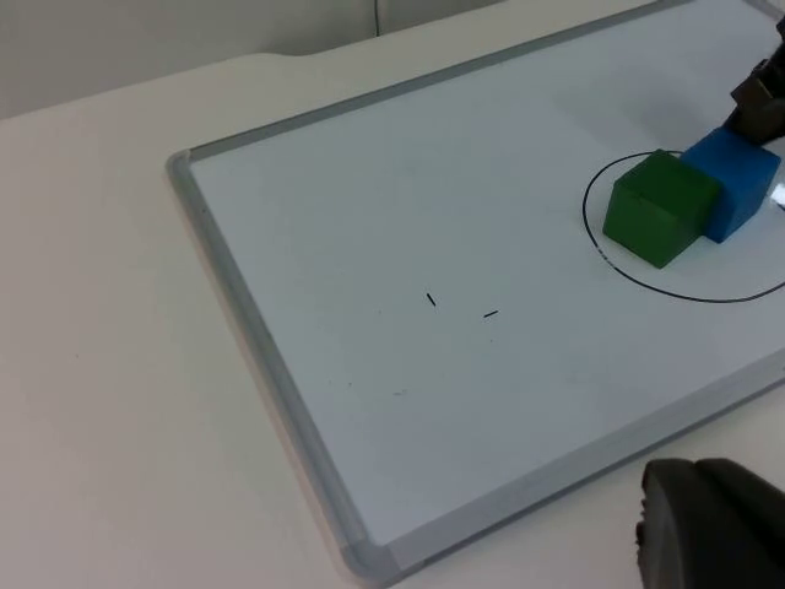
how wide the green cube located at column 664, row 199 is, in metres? 0.071 metres
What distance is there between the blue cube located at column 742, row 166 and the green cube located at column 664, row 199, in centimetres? Best guess: 6.3 centimetres.
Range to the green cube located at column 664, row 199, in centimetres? The camera is 48.7 centimetres from the green cube located at column 664, row 199.
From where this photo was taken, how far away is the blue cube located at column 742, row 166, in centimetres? Depth: 50.2 centimetres.
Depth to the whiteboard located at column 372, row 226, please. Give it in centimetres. Somewhere near 55.6 centimetres.
